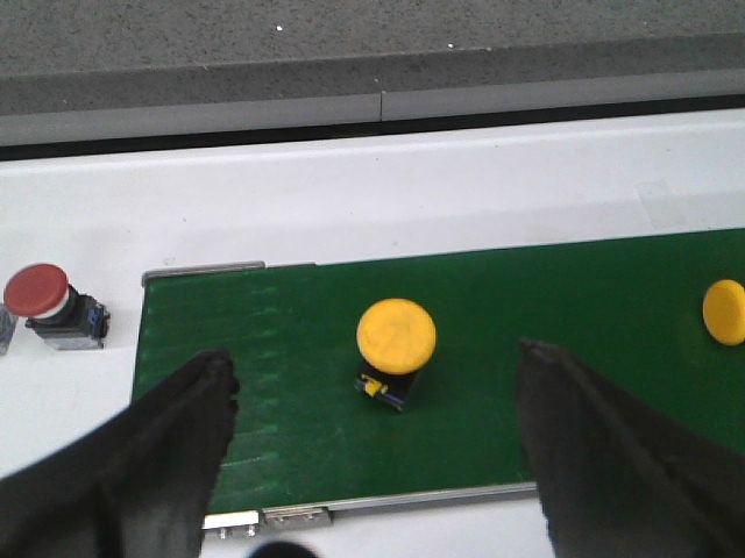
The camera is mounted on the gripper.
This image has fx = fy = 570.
Would you be wrong to say the red button located at (37,290) is in neither the centre nor the left of the picture?
yes
To drag the red button located at (37,290) away from the yellow button located at (397,336), should I pull it leftward in the picture?
yes
